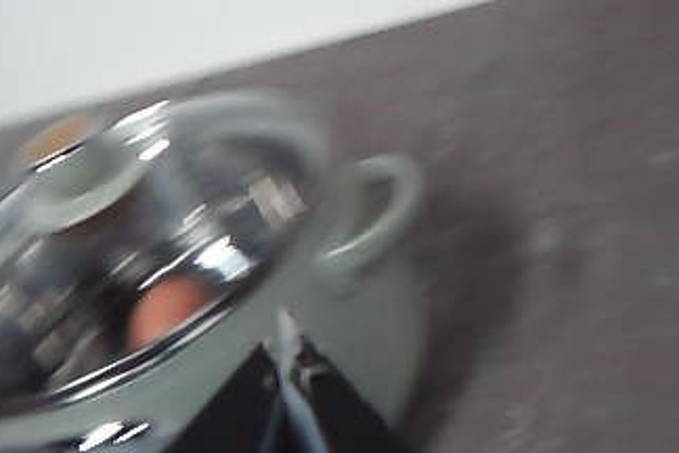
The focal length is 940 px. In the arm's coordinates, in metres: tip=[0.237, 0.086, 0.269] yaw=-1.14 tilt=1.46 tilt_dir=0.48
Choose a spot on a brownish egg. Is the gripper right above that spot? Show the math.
Brownish egg: pixel (158, 309)
Where the gripper would land: below the image
Gap right in the image ≈ -0.138 m
Gap up in the image ≈ 0.297 m
Image right, in the arm's axes = (cos(yaw), sin(yaw)) = (cos(-1.14), sin(-1.14)) = (0.418, -0.909)
Image up, in the arm's axes = (-sin(yaw), cos(yaw)) = (0.909, 0.418)
Move = gap right * image right + gap up * image up = -0.138 * (0.418, -0.909) + 0.297 * (0.909, 0.418) = (0.212, 0.250) m
New position = tip + move = (0.237, 0.086) + (0.212, 0.250) = (0.449, 0.336) m
Distance to move = sqrt(0.212^2 + 0.250^2) = 0.328 m
Lined up (within 0.02 m)? 0.328 >= 0.02, so no
